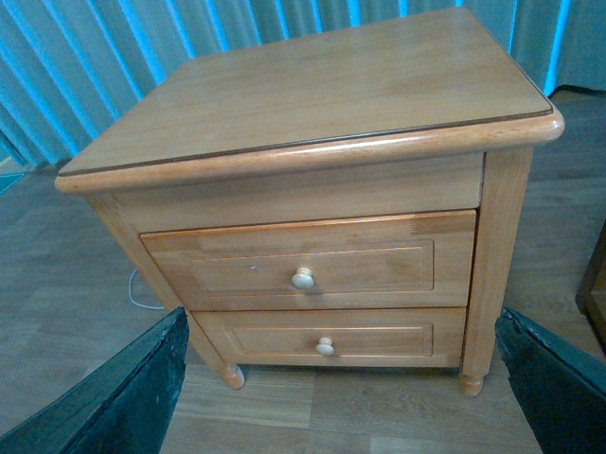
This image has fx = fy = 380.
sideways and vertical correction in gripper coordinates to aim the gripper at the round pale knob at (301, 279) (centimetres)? left by 1.1 centimetres / down by 19.0 centimetres
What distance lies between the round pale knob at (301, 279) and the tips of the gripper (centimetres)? about 32.7 centimetres
